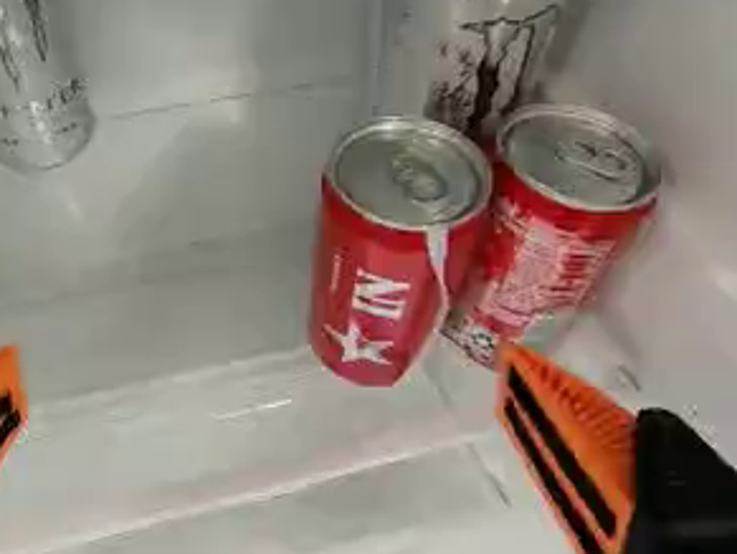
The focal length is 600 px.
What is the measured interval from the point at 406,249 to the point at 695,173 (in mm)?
109

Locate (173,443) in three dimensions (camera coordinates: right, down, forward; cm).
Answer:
(-13.3, 11.4, 40.6)

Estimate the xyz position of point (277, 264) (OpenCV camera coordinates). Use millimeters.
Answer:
(-75, -10, 487)

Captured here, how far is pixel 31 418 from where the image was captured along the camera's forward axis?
0.395 m

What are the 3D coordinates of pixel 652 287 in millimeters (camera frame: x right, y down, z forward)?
(109, 3, 264)

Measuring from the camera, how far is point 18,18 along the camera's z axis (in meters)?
0.247

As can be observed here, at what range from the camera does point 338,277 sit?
0.218 meters

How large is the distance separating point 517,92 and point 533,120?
19 millimetres

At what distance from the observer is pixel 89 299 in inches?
17.61

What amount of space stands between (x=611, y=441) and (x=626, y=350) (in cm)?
15.0

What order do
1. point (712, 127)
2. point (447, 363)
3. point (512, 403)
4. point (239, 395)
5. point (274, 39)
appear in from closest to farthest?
point (512, 403) → point (712, 127) → point (447, 363) → point (274, 39) → point (239, 395)

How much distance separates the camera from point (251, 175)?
0.440 meters

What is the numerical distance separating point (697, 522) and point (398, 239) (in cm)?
10.3

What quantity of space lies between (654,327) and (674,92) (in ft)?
0.308

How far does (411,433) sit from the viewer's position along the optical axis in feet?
0.856

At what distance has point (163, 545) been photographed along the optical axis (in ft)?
1.236

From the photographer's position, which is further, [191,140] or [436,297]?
[191,140]

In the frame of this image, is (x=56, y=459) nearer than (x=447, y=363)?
No

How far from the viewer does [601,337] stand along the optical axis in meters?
0.292

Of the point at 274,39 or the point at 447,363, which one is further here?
the point at 274,39

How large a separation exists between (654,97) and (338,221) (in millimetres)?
126

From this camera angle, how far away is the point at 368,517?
409 millimetres

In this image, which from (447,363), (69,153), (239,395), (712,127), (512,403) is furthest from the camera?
(239,395)
